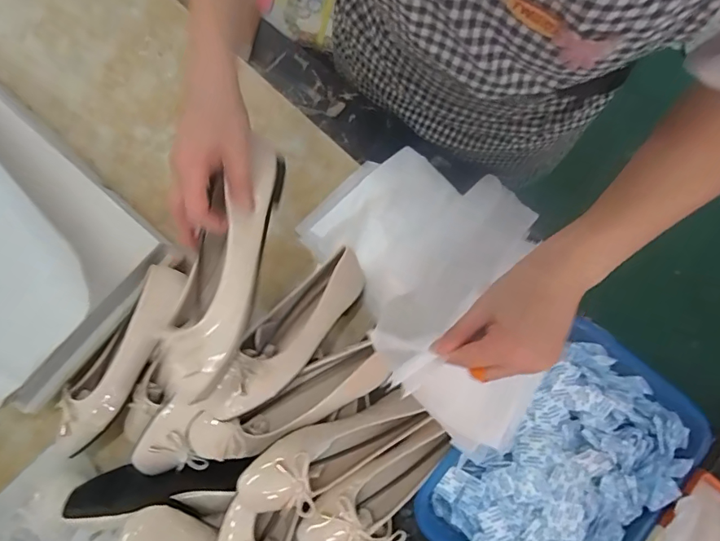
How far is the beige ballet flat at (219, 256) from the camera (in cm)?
42.2
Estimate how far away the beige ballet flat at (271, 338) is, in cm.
55.1
